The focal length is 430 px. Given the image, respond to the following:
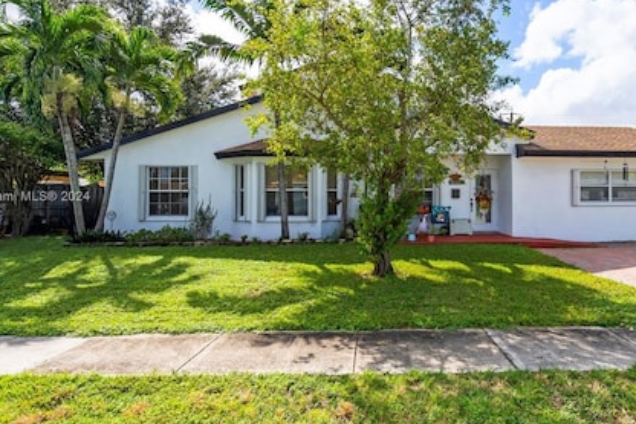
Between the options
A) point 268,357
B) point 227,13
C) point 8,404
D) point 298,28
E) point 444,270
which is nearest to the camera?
point 8,404

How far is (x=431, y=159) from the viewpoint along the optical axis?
7.24 metres

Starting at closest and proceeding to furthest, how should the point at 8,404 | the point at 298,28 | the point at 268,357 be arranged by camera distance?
the point at 8,404 → the point at 268,357 → the point at 298,28

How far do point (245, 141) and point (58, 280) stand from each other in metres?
6.90

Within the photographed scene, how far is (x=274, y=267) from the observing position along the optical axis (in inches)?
375

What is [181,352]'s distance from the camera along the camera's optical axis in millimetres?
4958

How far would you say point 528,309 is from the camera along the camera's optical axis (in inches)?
226

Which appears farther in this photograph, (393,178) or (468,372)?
(393,178)

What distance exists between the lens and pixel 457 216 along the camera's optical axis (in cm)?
1412

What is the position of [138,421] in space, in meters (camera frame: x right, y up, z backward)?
(-1.27, -1.52, -3.45)

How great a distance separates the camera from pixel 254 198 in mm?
13554

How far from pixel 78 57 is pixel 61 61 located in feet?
1.41

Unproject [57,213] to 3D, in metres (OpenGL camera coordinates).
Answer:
(-9.72, -0.01, -18.28)

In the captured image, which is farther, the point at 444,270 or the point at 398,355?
the point at 444,270

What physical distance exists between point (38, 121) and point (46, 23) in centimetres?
304

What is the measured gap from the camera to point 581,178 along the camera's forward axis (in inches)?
508

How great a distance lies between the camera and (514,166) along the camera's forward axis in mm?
13040

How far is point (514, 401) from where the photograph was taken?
3.32 metres

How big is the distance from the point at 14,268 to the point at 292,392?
8.90 meters

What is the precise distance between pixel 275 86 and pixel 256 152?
5497mm

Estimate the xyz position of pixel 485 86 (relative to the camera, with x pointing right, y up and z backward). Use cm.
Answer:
(296, 221, -717)

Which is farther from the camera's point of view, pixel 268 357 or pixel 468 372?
pixel 268 357

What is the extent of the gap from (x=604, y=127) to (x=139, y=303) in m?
16.5
